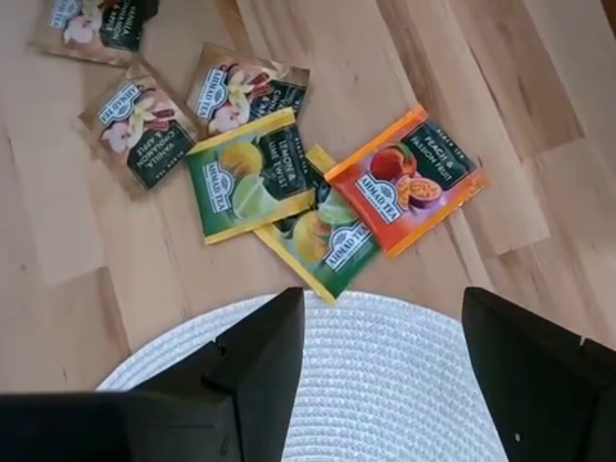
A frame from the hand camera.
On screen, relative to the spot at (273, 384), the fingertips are higher.
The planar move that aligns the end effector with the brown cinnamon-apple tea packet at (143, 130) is 14.5 centimetres to the left and 2.3 centimetres up.
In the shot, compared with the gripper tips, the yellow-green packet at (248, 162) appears higher.
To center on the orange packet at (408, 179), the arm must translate right.
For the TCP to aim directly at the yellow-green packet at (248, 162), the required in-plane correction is 7.5 centimetres to the left and 0.5 centimetres up.
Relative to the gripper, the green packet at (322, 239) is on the left.
